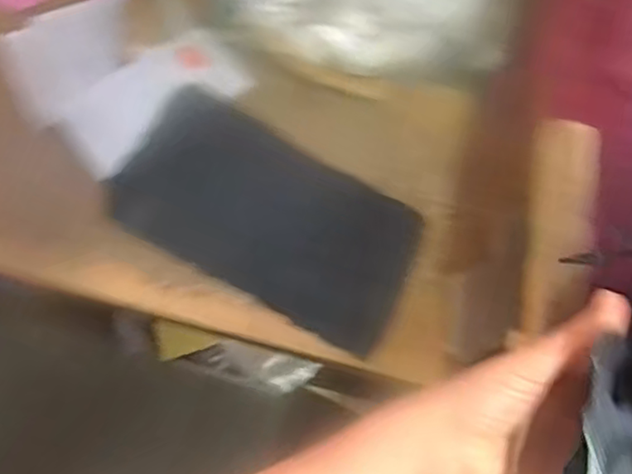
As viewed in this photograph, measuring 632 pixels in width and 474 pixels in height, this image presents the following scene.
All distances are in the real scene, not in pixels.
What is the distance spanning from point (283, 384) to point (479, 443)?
0.731 metres

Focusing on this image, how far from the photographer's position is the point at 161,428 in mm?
1120

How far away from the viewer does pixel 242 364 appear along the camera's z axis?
1.075 metres

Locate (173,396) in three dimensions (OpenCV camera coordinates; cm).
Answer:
(-23.3, 26.2, 111.5)

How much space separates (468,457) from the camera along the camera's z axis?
1.042 ft

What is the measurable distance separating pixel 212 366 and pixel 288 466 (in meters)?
0.767

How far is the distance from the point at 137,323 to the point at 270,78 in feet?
1.824

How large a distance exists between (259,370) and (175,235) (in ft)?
1.503

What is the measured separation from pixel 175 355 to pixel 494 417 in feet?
2.689

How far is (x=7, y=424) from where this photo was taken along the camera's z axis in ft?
5.319

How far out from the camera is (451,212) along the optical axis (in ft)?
2.150

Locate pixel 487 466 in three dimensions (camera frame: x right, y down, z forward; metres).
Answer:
(0.084, 0.112, 0.318)

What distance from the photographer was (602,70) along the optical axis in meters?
0.533

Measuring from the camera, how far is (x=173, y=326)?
1067 millimetres

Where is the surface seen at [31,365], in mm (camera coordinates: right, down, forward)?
(-663, 301, 1613)

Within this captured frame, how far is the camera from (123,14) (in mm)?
725

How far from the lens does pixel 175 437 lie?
3.686 ft

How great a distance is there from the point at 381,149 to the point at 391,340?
19.4 cm
